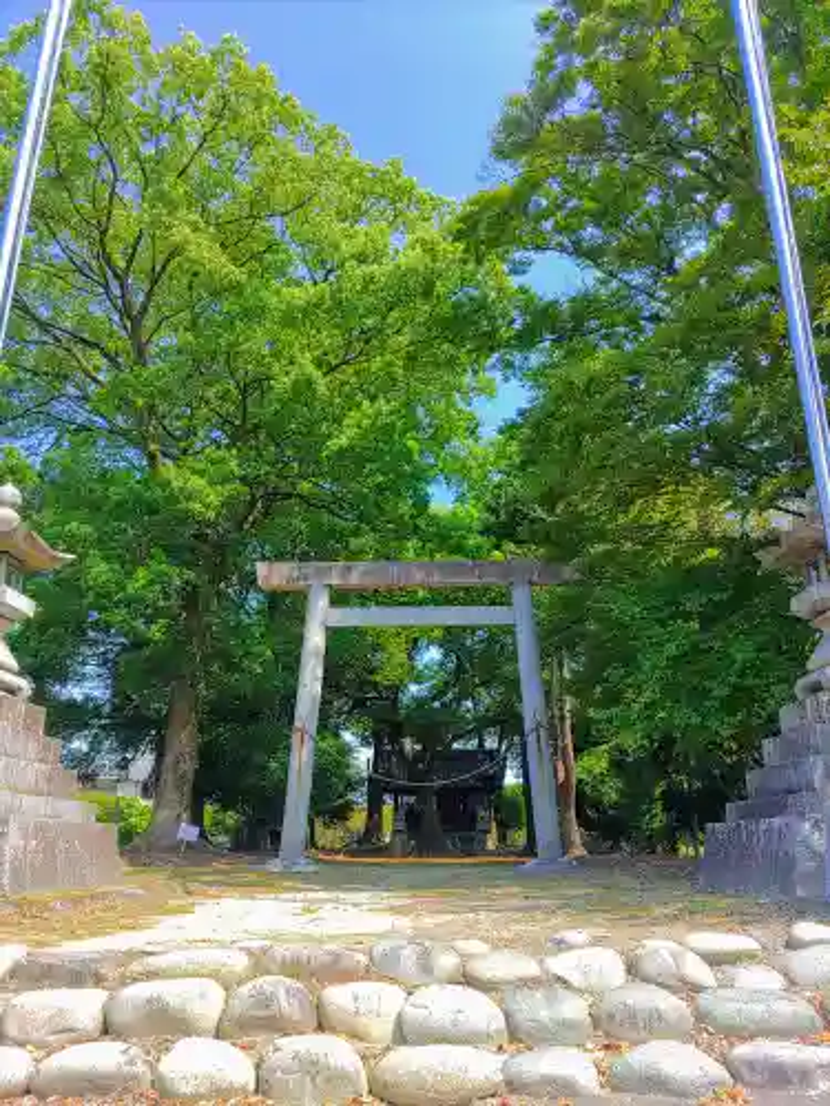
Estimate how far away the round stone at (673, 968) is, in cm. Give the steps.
Edges: (629, 958), (714, 975)
Real span ≈ 35.7 cm
Apparent span = √((714 - 629)² + (975 - 958)²) = 87 px
Focal length ≈ 930 px
Distance = focal length × real span / apparent span = 930 × 35.7 / 87 = 381.6 cm
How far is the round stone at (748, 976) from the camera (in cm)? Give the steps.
Edges: (717, 976), (784, 978)
Real span ≈ 27.2 cm
Apparent span = √((784 - 717)² + (978 - 976)²) = 67 px
Distance = focal length × real span / apparent span = 930 × 27.2 / 67 = 377.6 cm
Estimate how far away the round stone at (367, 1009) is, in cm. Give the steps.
Edges: (318, 1005), (403, 1005)
Real span ≈ 32.0 cm
Apparent span = 403 - 318 = 85 px
Distance = focal length × real span / apparent span = 930 × 32.0 / 85 = 350.1 cm
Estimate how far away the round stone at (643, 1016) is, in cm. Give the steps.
Edges: (592, 1013), (692, 1013)
Real span ≈ 37.3 cm
Apparent span = 692 - 592 = 100 px
Distance = focal length × real span / apparent span = 930 × 37.3 / 100 = 346.9 cm
